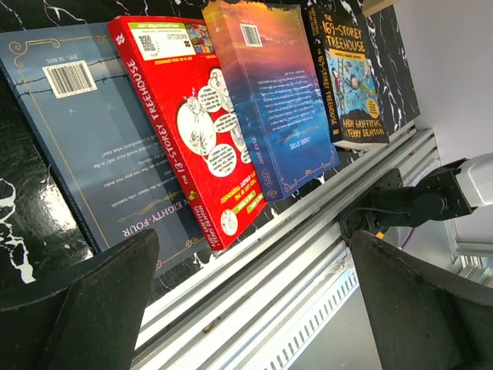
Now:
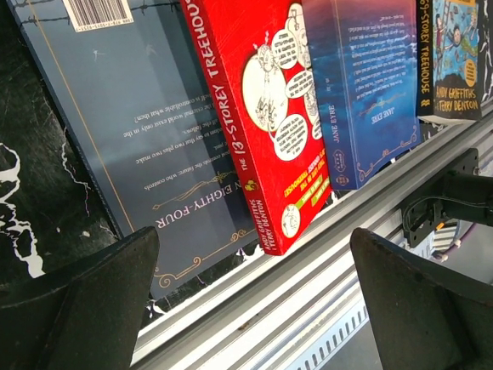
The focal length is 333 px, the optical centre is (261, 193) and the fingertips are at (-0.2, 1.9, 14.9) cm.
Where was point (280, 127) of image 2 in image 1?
[211, 152]
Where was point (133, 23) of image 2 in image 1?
[97, 90]
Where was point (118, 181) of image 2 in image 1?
[91, 201]
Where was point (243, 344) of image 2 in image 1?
[208, 345]
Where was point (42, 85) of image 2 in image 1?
[32, 136]
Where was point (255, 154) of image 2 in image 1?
[192, 170]
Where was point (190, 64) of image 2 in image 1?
[140, 114]
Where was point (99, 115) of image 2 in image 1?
[75, 153]
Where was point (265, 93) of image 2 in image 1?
[196, 129]
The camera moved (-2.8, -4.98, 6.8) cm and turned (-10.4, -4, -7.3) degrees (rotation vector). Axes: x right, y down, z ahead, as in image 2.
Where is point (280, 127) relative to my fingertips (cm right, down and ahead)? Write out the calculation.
Same point in image 1: (211, 152)
Lens distortion: small
Without the rotation = (211, 152) rotated by (10.4, 4, 7.3) degrees = (243, 84)
Disparity in y = 84 - 127 = -43 px
Pixels from centre = 84 - 193 = -109 px
Depth = (focal length * move down - pixels from centre * move ahead) / disparity = (333 * (-4.98) - (-109) * 6.8) / (-43) = (-1658.34 - (-741.2)) / (-43) = -917.14 / (-43) = 21.3 cm
Right of the camera = (x - centre x) * depth / focal length = (280 - 261) * 21.3 / 333 = 1.2 cm
Down from the camera = (y - centre y) * depth / focal length = (127 - 193) * 21.3 / 333 = -4.2 cm
Offset = (right, down, depth) - fingertips = (1.2, -4.2, 21.3) - (-0.2, 1.9, 14.9) = (1.4, -6.1, 6.4) cm
Between the fingers? no
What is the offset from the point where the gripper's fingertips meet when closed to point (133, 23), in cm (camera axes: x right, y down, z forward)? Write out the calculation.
Same point in image 1: (97, 90)
Lens distortion: small
Without the rotation = (97, 90) rotated by (10.4, 4, 7.3) degrees = (132, 3)
Disparity in y = 3 - 23 = -20 px
Pixels from centre = 3 - 193 = -190 px
Depth = (focal length * move down - pixels from centre * move ahead) / disparity = (333 * (-4.98) - (-190) * 6.8) / (-20) = (-1658.34 - (-1292)) / (-20) = -366.34 / (-20) = 18.3 cm
Right of the camera ≈ -7.1 cm
Down from the camera ≈ -9.5 cm
Offset = (right, down, depth) - fingertips = (-7.1, -9.5, 18.3) - (-0.2, 1.9, 14.9) = (-6.9, -11.4, 3.4) cm
Between the fingers? no
